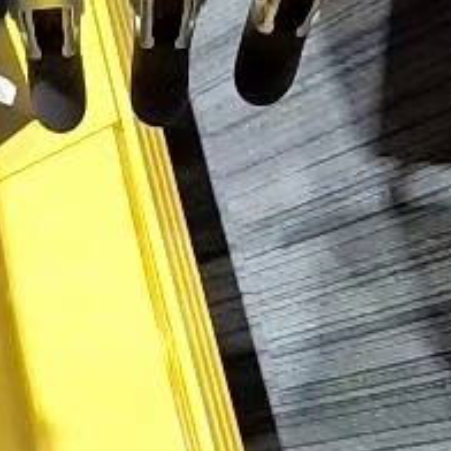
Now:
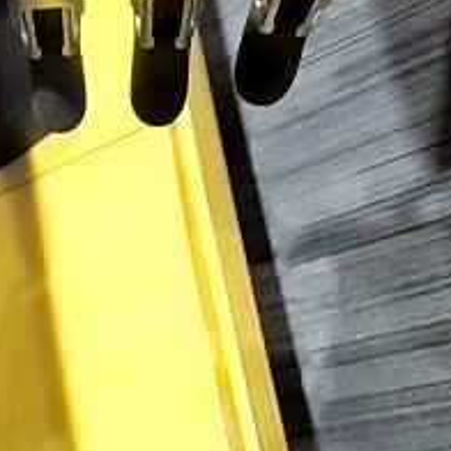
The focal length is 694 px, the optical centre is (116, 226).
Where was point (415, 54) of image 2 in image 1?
[353, 53]
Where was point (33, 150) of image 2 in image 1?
out of view
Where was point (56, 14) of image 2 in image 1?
on the gripper
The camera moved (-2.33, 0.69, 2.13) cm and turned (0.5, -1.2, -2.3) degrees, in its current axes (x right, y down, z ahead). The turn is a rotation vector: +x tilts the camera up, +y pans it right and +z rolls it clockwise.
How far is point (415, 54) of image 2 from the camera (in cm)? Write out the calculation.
Same point in image 1: (353, 53)
Lens distortion: small
With the camera's turn undone = (353, 53) rotated by (-0.5, 1.2, 2.3) degrees = (376, 68)
Parallax in x = 376 - 415 = -39 px
Pixels from centre = 376 - 116 = 260 px
Depth = (focal length × move right - pixels from centre × move ahead) / parallax = (694 × (-2.33) - 260 × 2.13) / (-39) = (-1617.02 - 553.8) / (-39) = -2170.82 / (-39) = 55.7 cm
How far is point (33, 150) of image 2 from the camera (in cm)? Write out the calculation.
Same point in image 1: out of view, so can't triangulate
Estimated depth ≈ 52.9 cm
